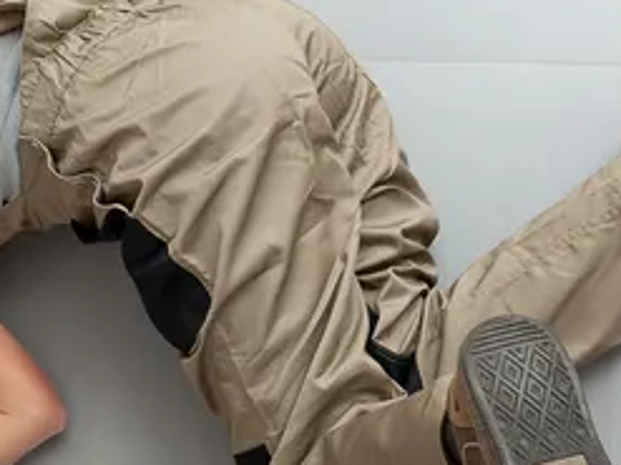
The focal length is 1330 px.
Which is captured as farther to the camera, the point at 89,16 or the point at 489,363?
the point at 89,16

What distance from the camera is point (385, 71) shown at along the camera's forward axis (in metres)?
1.42

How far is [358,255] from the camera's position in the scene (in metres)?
1.24

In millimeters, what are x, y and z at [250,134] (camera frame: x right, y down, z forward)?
(-54, -87, 1176)

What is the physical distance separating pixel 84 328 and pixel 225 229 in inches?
12.0

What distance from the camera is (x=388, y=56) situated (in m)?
1.42

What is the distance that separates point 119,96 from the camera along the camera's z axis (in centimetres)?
119

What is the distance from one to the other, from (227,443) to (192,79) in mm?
402

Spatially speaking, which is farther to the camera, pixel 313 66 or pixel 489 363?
pixel 313 66

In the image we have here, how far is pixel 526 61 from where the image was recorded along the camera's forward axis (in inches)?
55.4

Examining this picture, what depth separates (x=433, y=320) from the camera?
4.04 feet

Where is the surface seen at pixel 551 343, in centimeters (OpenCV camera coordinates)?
(17, 8, 96)

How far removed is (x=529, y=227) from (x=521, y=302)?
8 centimetres

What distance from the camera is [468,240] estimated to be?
1.38 meters

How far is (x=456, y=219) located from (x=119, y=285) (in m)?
0.36

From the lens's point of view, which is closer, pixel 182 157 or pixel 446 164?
pixel 182 157

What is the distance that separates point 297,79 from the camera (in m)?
1.21

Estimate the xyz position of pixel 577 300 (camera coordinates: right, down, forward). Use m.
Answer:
(0.25, 0.06, 1.27)

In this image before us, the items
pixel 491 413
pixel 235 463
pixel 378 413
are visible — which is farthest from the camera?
pixel 235 463

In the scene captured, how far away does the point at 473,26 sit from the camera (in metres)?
1.42

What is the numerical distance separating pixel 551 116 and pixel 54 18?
1.71 feet

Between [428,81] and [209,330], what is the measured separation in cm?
40

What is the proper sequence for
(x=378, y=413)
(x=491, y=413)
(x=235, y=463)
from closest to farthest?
(x=491, y=413) → (x=378, y=413) → (x=235, y=463)
